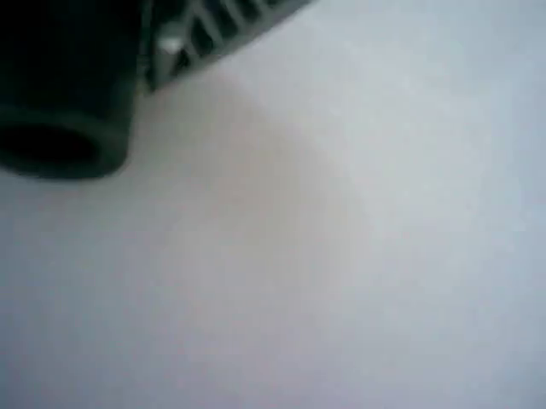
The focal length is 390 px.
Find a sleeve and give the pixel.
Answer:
(65, 110)

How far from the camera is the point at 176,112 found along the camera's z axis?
0.13 metres

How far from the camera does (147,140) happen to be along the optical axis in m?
0.13

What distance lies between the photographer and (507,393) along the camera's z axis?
0.530 ft

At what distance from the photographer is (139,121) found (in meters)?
0.13
